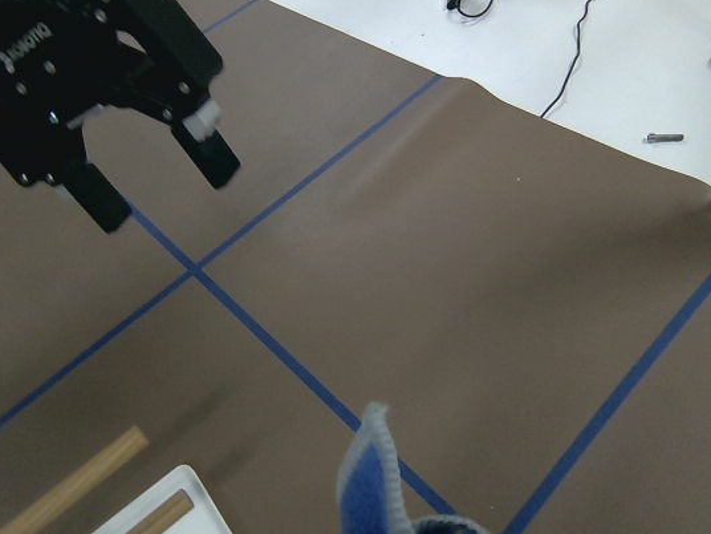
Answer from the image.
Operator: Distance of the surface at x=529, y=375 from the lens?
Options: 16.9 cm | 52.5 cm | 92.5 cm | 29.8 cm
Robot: 52.5 cm
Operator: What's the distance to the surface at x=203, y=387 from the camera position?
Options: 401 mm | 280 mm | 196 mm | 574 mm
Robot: 574 mm
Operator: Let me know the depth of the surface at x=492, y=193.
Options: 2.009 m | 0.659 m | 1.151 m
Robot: 0.659 m
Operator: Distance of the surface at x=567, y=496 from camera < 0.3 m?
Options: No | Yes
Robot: No
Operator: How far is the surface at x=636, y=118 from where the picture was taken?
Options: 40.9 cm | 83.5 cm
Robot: 83.5 cm
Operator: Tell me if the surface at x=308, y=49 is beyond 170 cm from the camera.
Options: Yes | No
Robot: No
